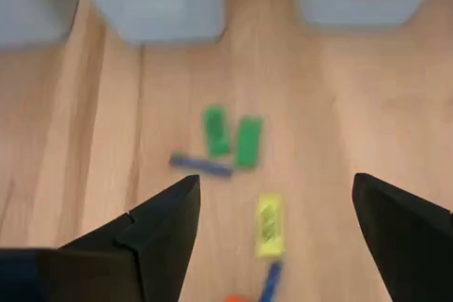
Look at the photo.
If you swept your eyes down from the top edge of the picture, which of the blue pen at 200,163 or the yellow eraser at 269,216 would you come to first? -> the blue pen
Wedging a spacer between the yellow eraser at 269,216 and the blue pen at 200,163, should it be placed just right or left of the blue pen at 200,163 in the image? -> right
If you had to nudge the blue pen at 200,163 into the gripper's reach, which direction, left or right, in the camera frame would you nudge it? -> right
